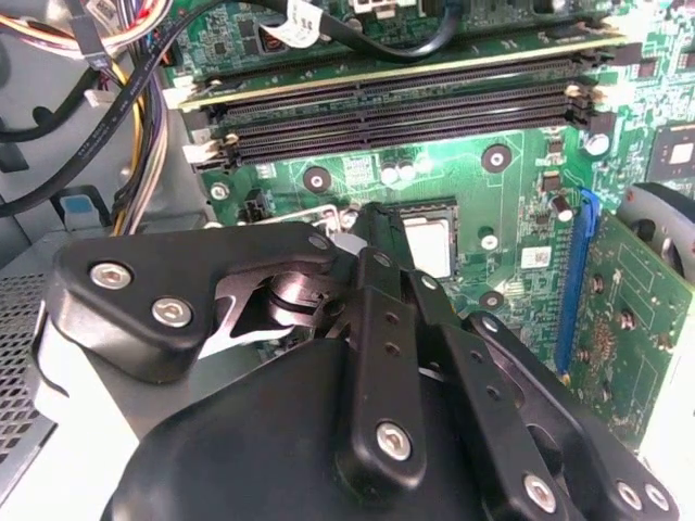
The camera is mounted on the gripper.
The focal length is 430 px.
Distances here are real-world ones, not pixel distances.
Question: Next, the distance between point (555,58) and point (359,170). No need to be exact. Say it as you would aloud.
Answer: eight centimetres

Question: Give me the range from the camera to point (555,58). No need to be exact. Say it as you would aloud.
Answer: fifteen centimetres

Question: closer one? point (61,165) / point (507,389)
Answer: point (507,389)

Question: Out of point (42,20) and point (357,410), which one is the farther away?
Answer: point (42,20)

